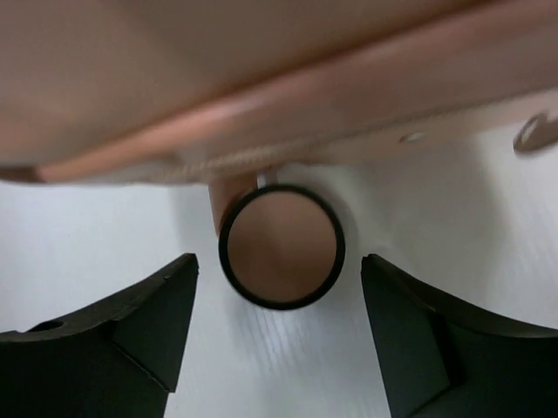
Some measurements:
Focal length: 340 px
The point at (233, 246) lies at roughly seven inches from the camera.
The point at (300, 290) lies at roughly six inches from the camera.
The point at (39, 263) lies at roughly ten inches from the camera.
The point at (522, 313) lies at roughly six inches from the camera.
The point at (167, 219) lies at roughly nine inches from the camera.
